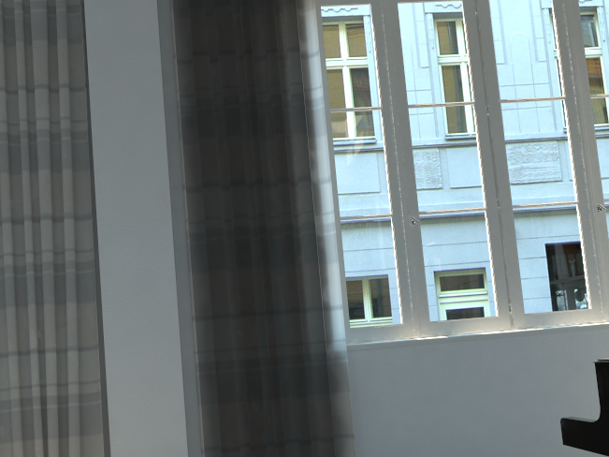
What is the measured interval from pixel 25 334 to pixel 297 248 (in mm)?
1449

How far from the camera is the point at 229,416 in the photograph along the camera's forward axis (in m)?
4.07

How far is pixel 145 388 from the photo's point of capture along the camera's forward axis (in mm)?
4057

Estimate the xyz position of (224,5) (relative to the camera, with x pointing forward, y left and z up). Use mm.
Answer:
(4385, 424, 1172)

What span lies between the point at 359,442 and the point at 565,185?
1845 millimetres

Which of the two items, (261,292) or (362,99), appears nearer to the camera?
(261,292)

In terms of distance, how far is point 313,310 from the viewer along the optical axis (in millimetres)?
4206

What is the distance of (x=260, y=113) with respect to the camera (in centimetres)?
445

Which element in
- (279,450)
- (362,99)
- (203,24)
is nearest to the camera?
(279,450)

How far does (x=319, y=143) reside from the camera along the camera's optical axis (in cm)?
445

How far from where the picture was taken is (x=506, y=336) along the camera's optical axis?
14.6 feet

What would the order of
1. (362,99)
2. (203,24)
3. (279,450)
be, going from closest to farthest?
(279,450) → (203,24) → (362,99)

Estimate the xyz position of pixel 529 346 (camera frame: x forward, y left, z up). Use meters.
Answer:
(4.45, -1.20, -0.63)

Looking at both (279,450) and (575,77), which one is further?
(575,77)

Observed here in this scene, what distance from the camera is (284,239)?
4.24m

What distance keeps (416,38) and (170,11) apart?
4.55ft

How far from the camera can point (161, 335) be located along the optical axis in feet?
13.5

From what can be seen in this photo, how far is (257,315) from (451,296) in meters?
1.08

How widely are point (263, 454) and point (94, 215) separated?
4.89 ft

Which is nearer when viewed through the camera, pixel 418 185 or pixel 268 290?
pixel 268 290

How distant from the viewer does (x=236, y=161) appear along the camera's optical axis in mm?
4269

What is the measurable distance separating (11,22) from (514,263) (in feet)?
9.82

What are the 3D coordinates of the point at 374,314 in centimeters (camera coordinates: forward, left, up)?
(448, -38, -46)
